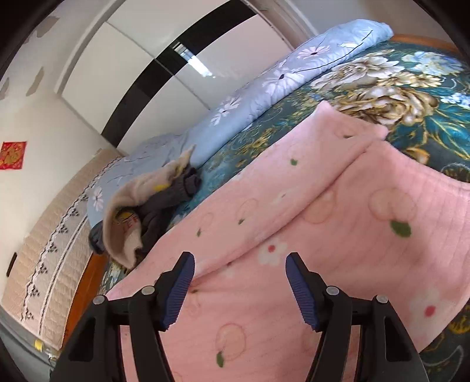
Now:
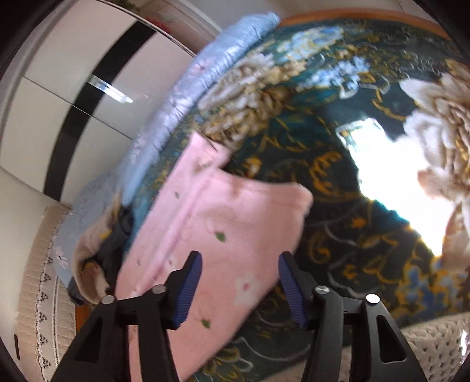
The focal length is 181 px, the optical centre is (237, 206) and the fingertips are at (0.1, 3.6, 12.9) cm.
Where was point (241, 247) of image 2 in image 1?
[433, 250]
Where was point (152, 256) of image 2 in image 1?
[230, 231]
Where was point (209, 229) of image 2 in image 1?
[378, 213]
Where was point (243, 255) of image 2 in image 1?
[435, 263]
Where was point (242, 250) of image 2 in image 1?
[433, 254]
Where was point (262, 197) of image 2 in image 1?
[455, 193]
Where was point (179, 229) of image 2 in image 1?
[302, 204]
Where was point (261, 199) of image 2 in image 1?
[454, 196]
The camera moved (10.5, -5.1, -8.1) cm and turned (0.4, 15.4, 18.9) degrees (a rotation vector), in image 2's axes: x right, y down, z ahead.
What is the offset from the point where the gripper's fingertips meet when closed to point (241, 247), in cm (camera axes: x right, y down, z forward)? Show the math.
In image 1: (433, 250)
Lens distortion: too large to triangulate
Depth by eye ≈ 18.3 cm
Right of the camera ≈ 0.4 cm
Down from the camera ≈ 4.3 cm
Offset = (right, down, depth) - fingertips = (0.4, 4.3, 18.3) - (0.1, 3.6, 12.9) = (0.3, 0.7, 5.4) cm
Between the fingers? no
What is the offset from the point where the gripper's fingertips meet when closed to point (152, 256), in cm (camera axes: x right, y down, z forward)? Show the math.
In image 1: (230, 231)
Lens distortion: too large to triangulate
Depth by eye ≈ 31.6 cm
Right of the camera ≈ -16.7 cm
Down from the camera ≈ 9.8 cm
Offset = (right, down, depth) - fingertips = (-16.7, 9.8, 31.6) - (0.1, 3.6, 12.9) = (-16.8, 6.2, 18.7) cm
Between the fingers? no
